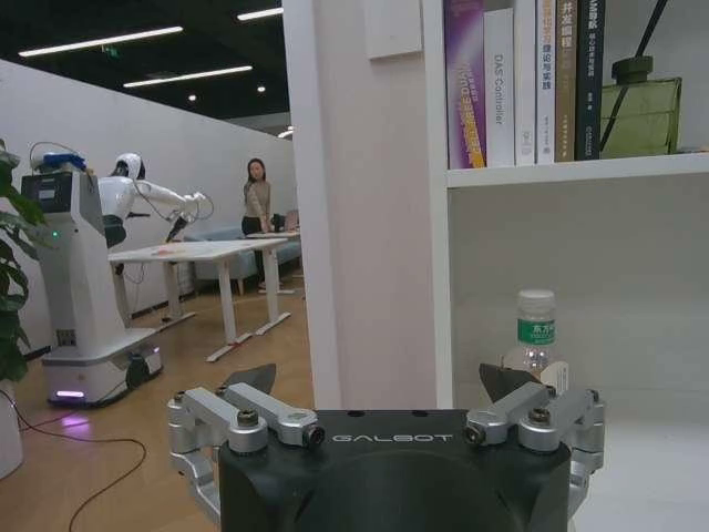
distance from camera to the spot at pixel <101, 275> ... 243 cm
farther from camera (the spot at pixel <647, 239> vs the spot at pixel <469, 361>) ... the spot at pixel <469, 361>
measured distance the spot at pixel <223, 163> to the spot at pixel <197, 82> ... 188 cm
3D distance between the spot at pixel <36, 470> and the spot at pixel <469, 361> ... 207 cm
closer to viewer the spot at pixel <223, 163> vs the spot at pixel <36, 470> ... the spot at pixel <36, 470>
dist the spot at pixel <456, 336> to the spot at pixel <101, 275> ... 233 cm
